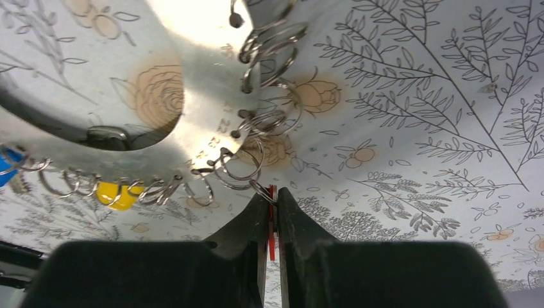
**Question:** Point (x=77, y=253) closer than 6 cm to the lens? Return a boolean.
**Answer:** True

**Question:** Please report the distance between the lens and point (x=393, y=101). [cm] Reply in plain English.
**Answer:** In this image, the depth of point (x=393, y=101) is roughly 11.3 cm.

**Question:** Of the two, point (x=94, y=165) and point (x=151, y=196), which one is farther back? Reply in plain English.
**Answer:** Of point (x=94, y=165) and point (x=151, y=196), the one farther from the camera is point (x=151, y=196).

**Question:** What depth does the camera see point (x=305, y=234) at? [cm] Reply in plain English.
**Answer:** As far as I can tell, point (x=305, y=234) is 8.1 cm from the camera.

